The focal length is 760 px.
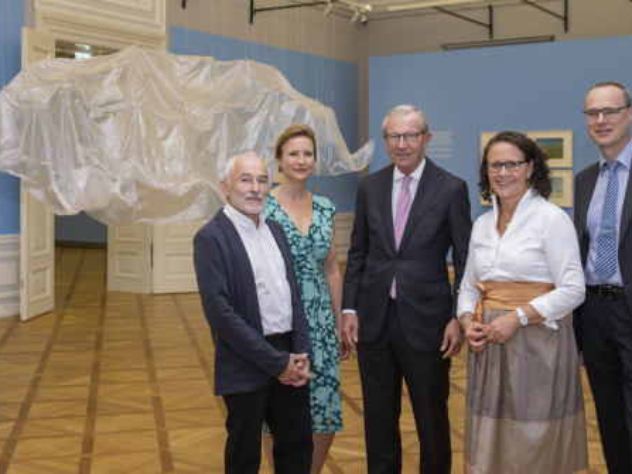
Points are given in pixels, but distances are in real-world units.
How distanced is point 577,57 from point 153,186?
7.34 meters

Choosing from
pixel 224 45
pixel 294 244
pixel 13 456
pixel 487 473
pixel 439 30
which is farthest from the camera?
pixel 439 30

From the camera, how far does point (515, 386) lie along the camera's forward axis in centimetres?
233

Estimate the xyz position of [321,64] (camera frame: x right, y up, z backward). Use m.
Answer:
(0.09, 2.62, -11.60)

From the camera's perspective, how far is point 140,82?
180 inches

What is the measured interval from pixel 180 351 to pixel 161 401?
4.66 feet

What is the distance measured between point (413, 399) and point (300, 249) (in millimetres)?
679

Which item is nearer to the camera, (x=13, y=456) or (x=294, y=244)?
(x=294, y=244)

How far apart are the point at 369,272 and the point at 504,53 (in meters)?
8.41

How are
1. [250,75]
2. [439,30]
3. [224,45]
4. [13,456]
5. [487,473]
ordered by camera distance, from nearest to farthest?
[487,473], [13,456], [250,75], [224,45], [439,30]

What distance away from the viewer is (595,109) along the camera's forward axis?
8.22 ft

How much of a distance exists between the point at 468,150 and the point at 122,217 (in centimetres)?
720

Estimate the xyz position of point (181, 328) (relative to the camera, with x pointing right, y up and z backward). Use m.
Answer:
(-1.22, -0.83, -6.94)

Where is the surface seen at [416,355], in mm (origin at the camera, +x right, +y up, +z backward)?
(356, -421, -2711)

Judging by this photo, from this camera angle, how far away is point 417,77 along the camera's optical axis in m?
11.2

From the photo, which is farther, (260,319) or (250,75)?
(250,75)

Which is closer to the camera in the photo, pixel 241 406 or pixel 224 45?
pixel 241 406

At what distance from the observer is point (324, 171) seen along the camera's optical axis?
5.12 meters

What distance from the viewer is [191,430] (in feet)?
13.2

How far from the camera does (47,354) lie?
19.2 ft

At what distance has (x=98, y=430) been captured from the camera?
3.99m

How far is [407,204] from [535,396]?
82 cm

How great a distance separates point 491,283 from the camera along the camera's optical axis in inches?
95.1
